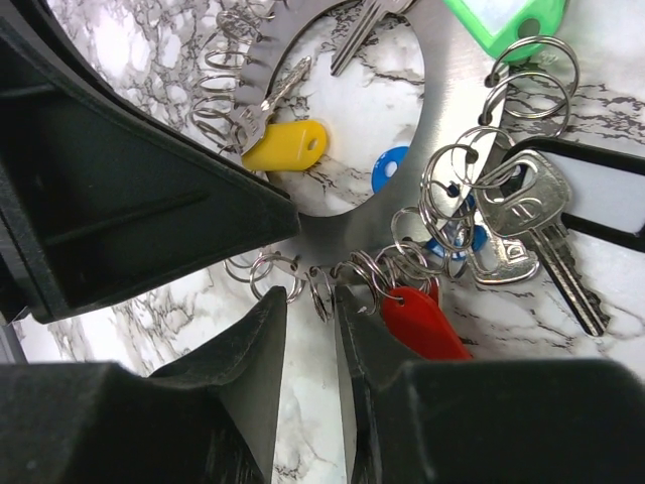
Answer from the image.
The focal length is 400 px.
depth from camera for point (293, 40)
Measure in centimeters. A rough figure will do. ~18cm
Point (256, 34) to point (33, 234), how far? Measure in centimeters. A rough figure will do. ~14cm
What's the camera's distance to point (33, 234)? Measure in centimeters. A rough figure will do. ~11cm
